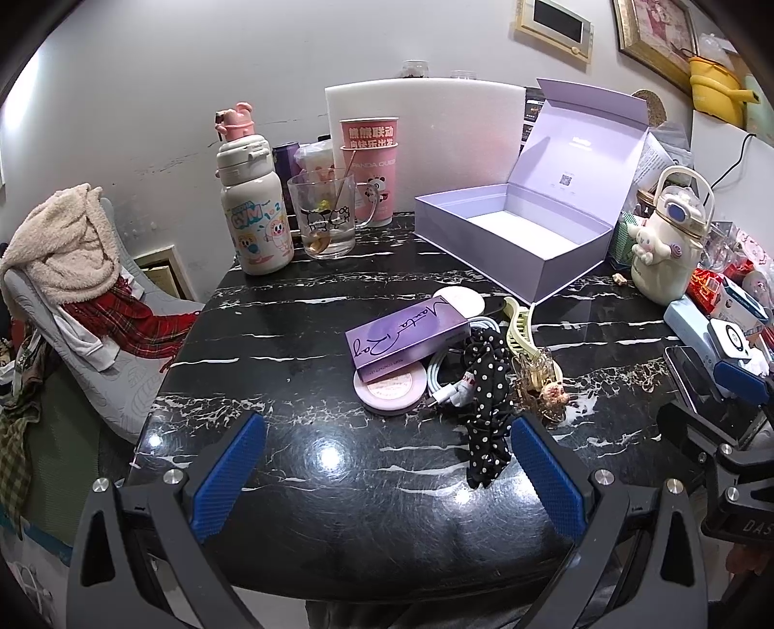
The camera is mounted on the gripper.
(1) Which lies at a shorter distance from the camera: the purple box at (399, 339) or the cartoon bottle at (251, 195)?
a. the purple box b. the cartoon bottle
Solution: a.
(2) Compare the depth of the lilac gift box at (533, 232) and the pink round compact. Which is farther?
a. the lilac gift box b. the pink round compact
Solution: a.
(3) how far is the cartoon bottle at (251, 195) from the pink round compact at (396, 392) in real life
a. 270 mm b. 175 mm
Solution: a.
